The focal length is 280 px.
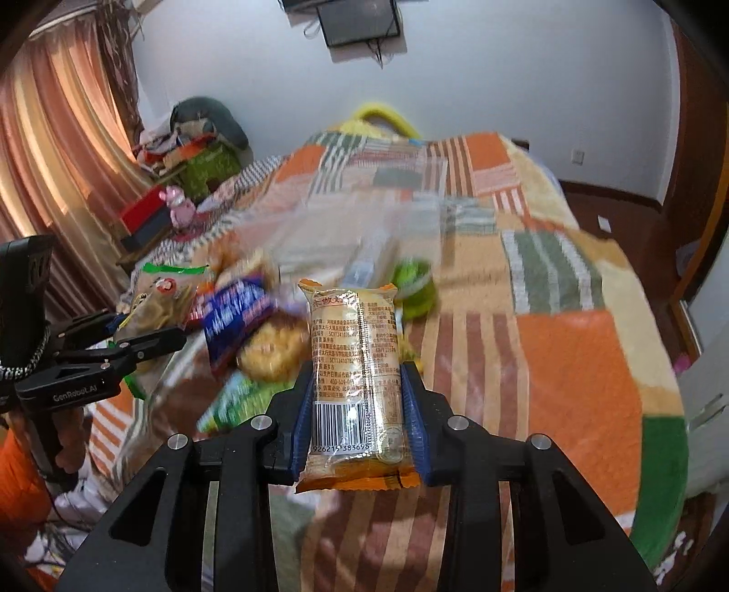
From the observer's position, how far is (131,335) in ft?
0.47

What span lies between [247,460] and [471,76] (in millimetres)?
1691

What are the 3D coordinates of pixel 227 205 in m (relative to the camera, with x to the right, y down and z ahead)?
(-0.554, -0.414, 1.068)

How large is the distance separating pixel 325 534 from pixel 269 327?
164 millimetres

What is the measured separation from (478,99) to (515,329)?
1545mm

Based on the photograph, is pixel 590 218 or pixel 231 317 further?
pixel 590 218

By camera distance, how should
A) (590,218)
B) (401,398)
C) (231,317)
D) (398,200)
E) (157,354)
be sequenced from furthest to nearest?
(590,218) → (398,200) → (231,317) → (157,354) → (401,398)

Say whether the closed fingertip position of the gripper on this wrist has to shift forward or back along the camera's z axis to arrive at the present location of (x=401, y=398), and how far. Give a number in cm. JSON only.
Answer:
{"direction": "back", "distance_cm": 3.1}

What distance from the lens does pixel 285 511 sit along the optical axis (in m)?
0.13

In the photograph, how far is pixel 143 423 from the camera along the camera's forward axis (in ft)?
0.66

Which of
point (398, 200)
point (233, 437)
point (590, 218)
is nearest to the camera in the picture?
point (233, 437)

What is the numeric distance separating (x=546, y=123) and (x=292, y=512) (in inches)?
73.60

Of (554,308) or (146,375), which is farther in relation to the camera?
(554,308)

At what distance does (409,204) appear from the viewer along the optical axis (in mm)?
414

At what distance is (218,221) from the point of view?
91.4 cm

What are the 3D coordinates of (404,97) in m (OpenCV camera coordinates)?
(0.264, -1.122, 1.227)

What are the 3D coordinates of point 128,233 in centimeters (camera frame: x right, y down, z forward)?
(-94.3, -28.4, 85.8)

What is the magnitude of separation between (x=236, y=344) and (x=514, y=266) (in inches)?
10.50

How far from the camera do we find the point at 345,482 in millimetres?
88

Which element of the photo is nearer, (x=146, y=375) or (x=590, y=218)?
(x=146, y=375)

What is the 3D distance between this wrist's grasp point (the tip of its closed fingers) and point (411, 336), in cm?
10.3

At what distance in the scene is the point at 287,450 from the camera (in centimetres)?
6.9

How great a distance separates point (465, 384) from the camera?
174 mm

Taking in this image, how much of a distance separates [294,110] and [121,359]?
5.732 feet

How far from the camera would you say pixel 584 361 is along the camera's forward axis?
160mm

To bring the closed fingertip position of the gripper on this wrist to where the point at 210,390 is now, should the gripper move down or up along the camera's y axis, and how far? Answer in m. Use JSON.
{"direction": "down", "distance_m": 0.046}

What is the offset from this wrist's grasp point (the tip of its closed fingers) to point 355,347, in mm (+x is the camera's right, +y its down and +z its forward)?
(-1, -19, -22)
